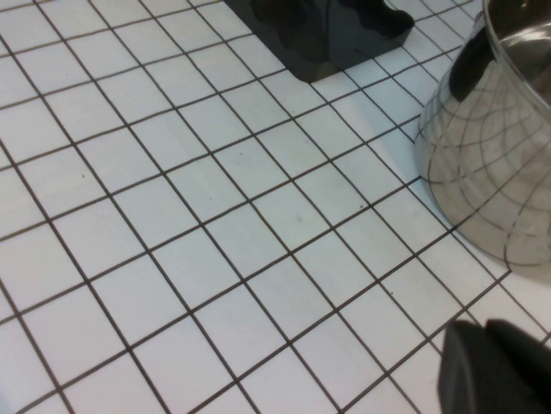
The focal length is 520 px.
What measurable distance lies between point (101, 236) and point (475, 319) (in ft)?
0.834

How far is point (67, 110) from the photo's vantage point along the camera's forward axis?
379 millimetres

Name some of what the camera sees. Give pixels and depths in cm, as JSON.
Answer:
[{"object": "steel pot", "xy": [491, 164], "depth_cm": 34.1}, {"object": "rack", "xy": [324, 30], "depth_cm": 46.6}, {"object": "checked tablecloth", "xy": [215, 216], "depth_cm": 35.8}]

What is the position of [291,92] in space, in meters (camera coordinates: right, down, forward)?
(0.015, -0.105, 0.439)

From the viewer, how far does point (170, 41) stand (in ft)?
1.448

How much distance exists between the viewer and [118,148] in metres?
0.370

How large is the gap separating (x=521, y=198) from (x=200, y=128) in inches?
9.02

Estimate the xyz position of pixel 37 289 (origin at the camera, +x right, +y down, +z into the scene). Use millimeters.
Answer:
(-137, 41, 305)

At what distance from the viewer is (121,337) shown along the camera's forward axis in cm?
30.0

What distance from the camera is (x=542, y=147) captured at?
0.303 m

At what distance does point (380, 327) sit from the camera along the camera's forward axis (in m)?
0.339

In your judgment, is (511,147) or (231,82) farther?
(231,82)

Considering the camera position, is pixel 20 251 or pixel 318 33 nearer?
pixel 20 251

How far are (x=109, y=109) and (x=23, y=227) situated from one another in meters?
0.111

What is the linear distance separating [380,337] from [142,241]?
0.165m

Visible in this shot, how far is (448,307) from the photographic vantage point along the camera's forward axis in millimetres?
358

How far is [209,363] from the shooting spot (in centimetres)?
30.4
